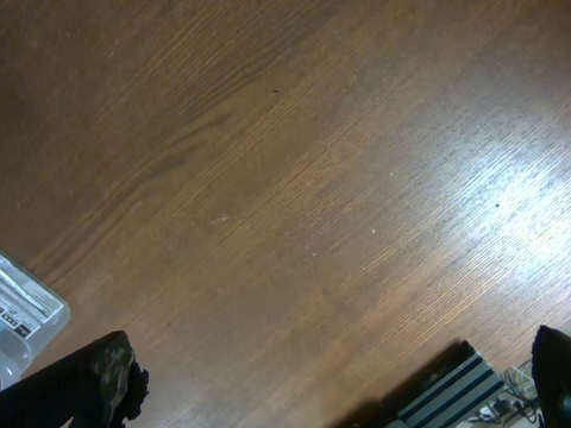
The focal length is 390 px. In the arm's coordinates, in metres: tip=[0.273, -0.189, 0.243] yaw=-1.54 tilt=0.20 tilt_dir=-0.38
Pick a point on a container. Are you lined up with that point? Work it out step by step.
Container: at (6, 314)
Spot straight below the gripper: (297, 182)
Offset right in the image ≈ -0.225 m
Offset up in the image ≈ -0.090 m
Image right, in the arm's axes = (cos(yaw), sin(yaw)) = (cos(-1.54), sin(-1.54)) = (0.031, -1.000)
Image up, in the arm's axes = (-sin(yaw), cos(yaw)) = (1.000, 0.031)
Move = offset right × image right + offset up × image up = -0.225 × (0.031, -1.000) + (-0.090) × (1.000, 0.031) = (-0.097, 0.222) m
Goal = tip + move = (0.273, -0.189) + (-0.097, 0.222) = (0.176, 0.033) m
Length of the move = √((-0.097)² + 0.222²) = 0.242 m
Lined up (within 0.02 m)? 0.242 ≥ 0.02, so no
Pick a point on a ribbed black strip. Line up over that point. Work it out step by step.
Ribbed black strip: at (471, 366)
Spot straight below the gripper: (297, 182)
Offset right in the image ≈ 0.175 m
Offset up in the image ≈ -0.191 m
Image right, in the arm's axes = (cos(yaw), sin(yaw)) = (cos(-1.54), sin(-1.54)) = (0.031, -1.000)
Image up, in the arm's axes = (-sin(yaw), cos(yaw)) = (1.000, 0.031)
Move = offset right × image right + offset up × image up = 0.175 × (0.031, -1.000) + (-0.191) × (1.000, 0.031) = (-0.186, -0.181) m
Goal = tip + move = (0.273, -0.189) + (-0.186, -0.181) = (0.087, -0.370) m
Length of the move = √((-0.186)² + (-0.181)²) = 0.260 m
Lined up before the move (within 0.02 m)? 0.260 ≥ 0.02, so no
